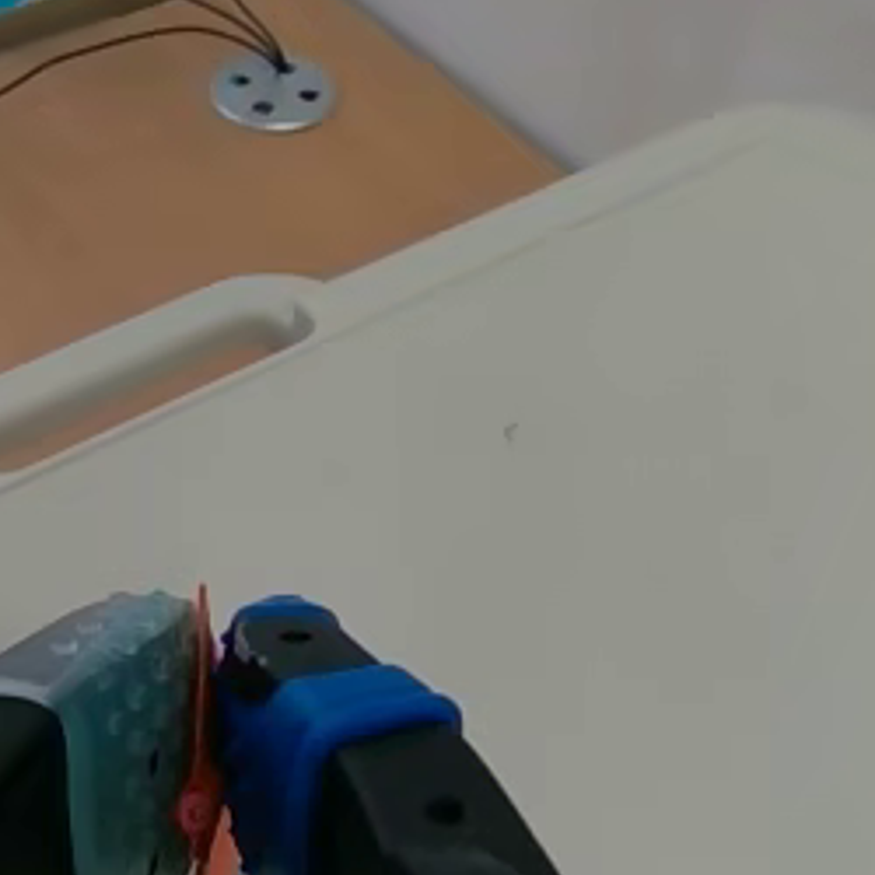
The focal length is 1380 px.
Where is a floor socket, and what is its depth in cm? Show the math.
Location: (271, 96)
Opposite edges: (211, 92), (334, 92)
Size in the image = 334 − 211 = 123 px
Physical size ≈ 7.1 cm
Depth = focal length × physical size / size in the image = 1380 × 7.1 / 123 = 79.7 cm
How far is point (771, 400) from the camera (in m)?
0.363
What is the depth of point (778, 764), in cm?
29.8
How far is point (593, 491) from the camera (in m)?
0.341
